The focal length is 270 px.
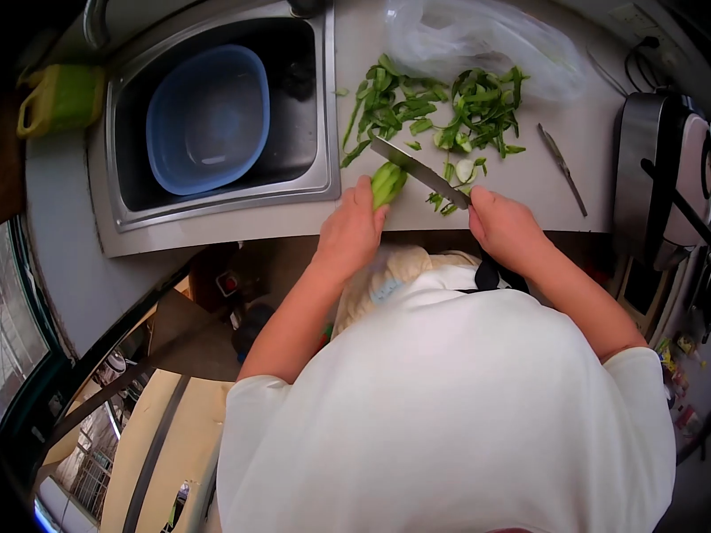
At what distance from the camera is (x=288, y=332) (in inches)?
12.65

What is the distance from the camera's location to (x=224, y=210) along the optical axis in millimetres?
418

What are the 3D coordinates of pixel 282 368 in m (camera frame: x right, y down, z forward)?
(-0.091, 0.124, 0.310)

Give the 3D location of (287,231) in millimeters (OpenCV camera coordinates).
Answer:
(-106, -55, 416)

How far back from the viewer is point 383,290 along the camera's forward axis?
1.251 ft

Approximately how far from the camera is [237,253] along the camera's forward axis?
3.706 ft

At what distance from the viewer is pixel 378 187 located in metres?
0.360

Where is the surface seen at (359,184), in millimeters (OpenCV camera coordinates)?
(5, -112, 363)

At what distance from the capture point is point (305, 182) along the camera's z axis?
15.66 inches

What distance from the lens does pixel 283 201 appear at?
0.411m

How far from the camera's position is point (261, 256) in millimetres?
1239

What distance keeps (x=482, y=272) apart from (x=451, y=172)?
0.170 metres

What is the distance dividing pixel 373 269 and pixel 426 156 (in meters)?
0.203

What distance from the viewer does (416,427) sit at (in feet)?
0.514
